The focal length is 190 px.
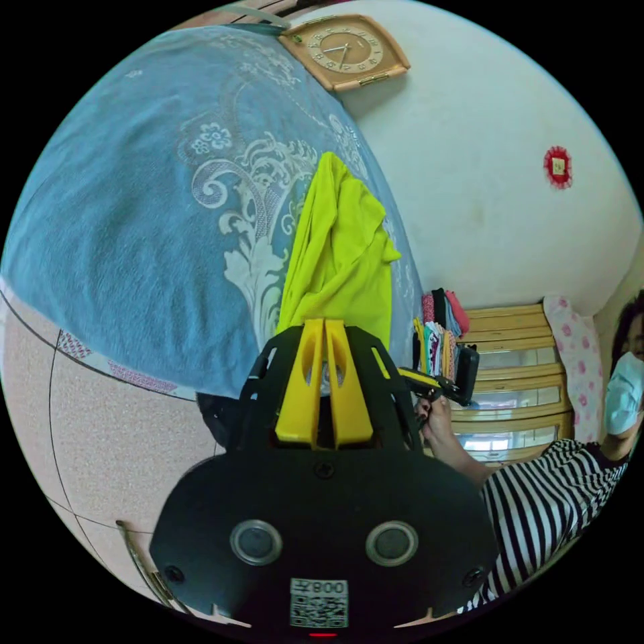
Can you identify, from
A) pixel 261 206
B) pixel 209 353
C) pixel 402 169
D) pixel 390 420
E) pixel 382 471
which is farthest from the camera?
pixel 402 169

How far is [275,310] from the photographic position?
0.174 meters

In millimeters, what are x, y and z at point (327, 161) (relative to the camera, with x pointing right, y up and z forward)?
(5, 279, 244)

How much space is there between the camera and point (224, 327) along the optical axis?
130 millimetres

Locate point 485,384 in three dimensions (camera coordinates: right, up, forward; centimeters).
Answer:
(153.7, -54.4, 135.6)

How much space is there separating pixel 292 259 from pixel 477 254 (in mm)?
1543

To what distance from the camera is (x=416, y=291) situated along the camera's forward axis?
120.7cm

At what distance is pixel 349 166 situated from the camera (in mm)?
415

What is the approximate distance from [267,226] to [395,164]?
3.173 feet

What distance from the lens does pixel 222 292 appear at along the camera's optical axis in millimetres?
130

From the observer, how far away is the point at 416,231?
1056 millimetres

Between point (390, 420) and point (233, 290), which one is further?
point (233, 290)

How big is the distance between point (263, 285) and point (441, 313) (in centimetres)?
154.0

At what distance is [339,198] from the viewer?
0.262 meters

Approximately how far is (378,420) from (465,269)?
170.9 cm

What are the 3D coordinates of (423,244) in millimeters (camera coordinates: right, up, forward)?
(693, 579, 1141)

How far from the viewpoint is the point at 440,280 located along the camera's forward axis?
1446mm

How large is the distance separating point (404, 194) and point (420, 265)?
0.645 meters

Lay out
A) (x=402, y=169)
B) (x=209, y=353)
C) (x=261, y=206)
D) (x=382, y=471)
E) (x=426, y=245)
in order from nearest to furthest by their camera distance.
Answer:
(x=382, y=471), (x=209, y=353), (x=261, y=206), (x=402, y=169), (x=426, y=245)

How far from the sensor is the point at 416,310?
1.145 m

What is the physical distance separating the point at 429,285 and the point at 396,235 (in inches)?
37.96

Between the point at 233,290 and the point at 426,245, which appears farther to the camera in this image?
the point at 426,245

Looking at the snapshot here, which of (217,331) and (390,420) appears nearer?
(390,420)
